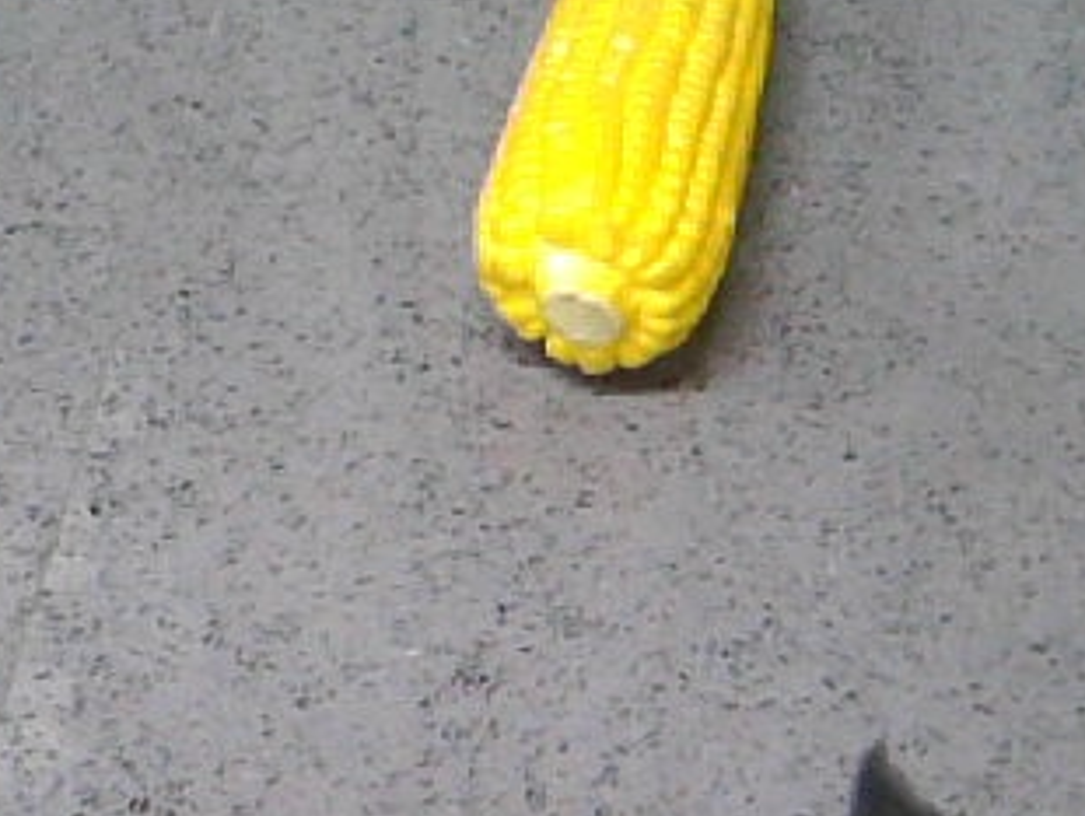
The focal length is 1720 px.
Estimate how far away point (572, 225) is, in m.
0.333
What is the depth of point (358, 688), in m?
0.317
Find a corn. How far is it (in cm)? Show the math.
Position in the image: (617, 180)
Opposite edges: (537, 52), (755, 128)
Span in pixels = √((755 − 537)² + (128 − 52)²) = 231 px
True span ≈ 4.9 cm
Distance = focal length × true span / span in pixels = 1720 × 4.9 / 231 = 36.5 cm
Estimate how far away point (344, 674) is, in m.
0.319
